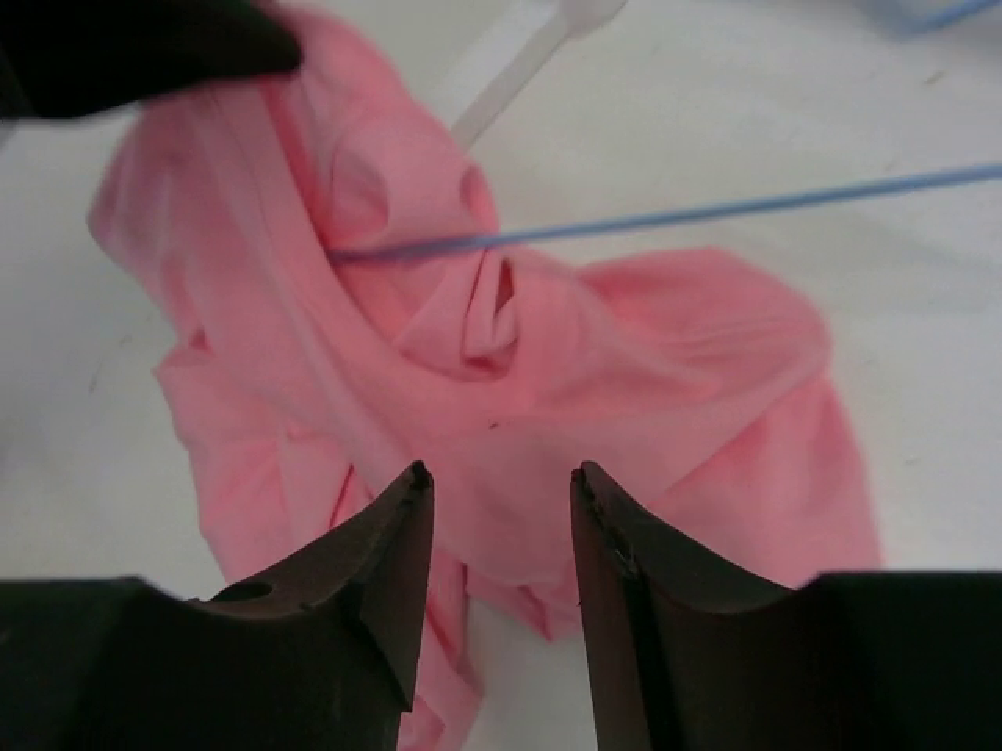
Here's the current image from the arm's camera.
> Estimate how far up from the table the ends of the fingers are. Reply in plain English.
The tips are 121 millimetres up.
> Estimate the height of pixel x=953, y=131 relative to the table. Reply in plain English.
It's 0 millimetres up.
